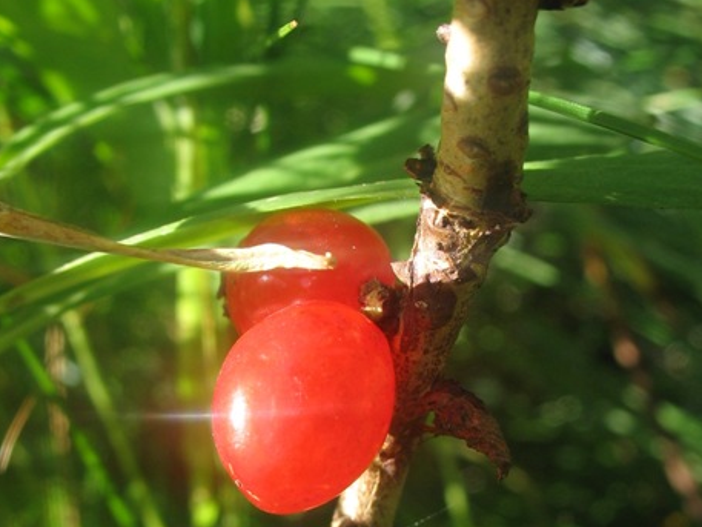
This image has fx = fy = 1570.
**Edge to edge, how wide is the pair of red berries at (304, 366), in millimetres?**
8 mm

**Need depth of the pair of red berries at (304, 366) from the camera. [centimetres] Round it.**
7 cm

